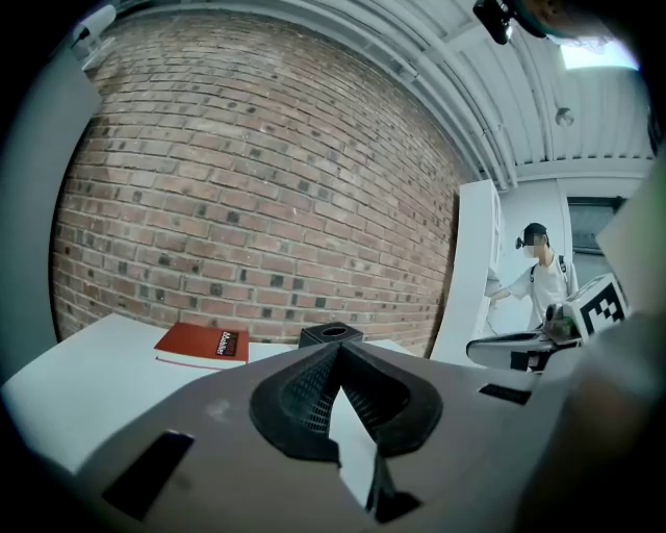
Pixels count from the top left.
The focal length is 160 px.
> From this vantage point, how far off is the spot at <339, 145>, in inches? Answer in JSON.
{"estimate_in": 21.8}
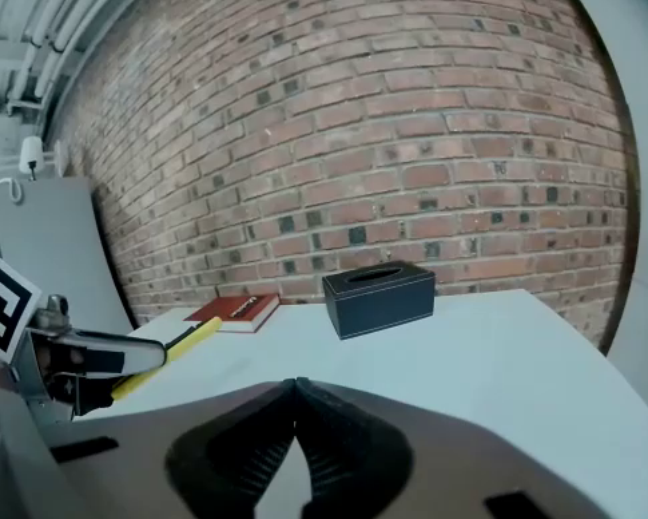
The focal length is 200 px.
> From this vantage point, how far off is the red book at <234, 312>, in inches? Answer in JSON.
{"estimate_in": 18.7}
